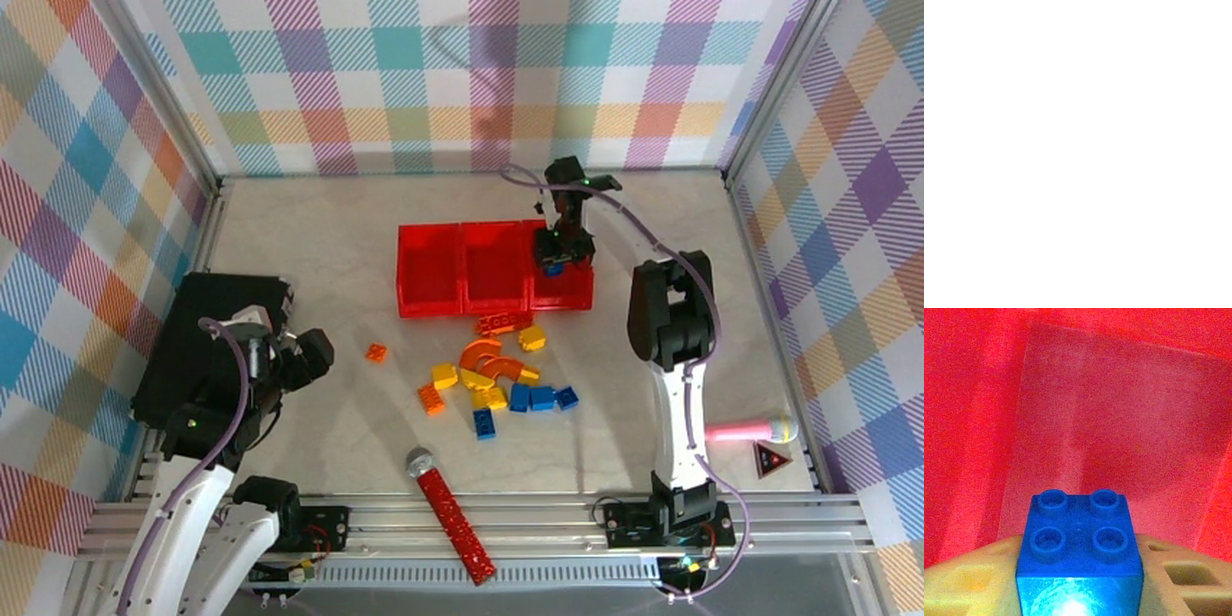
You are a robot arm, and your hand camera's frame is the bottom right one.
As shown by the wrist cam, the gripper reaches the small blue four-stud plastic brick at column 1079, row 547 in aim by moving up.
